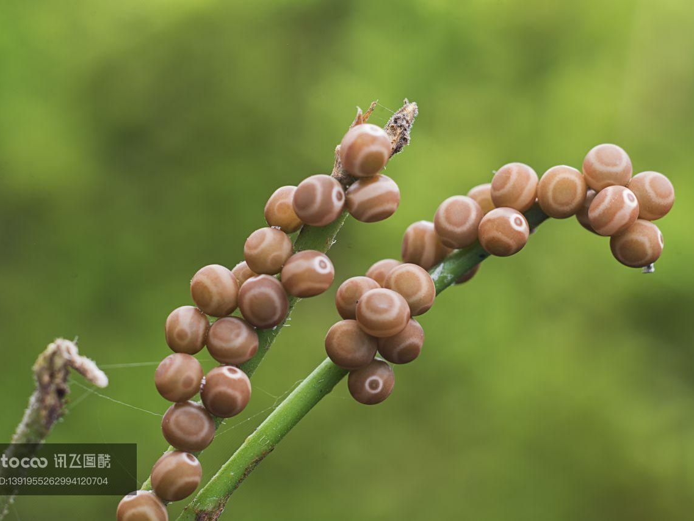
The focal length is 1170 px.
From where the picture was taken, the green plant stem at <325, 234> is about 0.04 meters away.
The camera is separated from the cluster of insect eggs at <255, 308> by 0.04 meters.
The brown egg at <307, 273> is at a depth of 0.04 meters.
